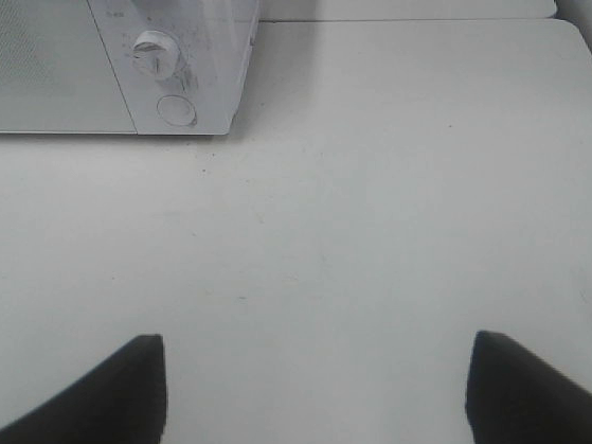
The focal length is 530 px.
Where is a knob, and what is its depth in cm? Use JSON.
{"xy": [157, 53], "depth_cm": 43.8}
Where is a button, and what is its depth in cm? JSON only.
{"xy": [175, 110], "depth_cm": 50.3}
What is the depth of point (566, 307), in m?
0.402
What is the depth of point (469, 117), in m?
0.557
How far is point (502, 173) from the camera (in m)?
0.500
